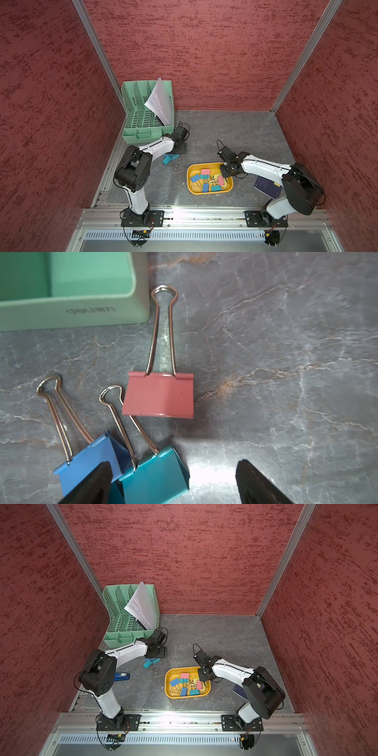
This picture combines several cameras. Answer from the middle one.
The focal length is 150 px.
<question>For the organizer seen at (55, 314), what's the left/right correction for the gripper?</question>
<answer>left: 3.1 inches</answer>
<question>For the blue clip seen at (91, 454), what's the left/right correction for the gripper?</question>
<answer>left: 2.5 inches</answer>
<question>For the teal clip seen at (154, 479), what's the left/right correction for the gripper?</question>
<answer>left: 0.6 inches</answer>
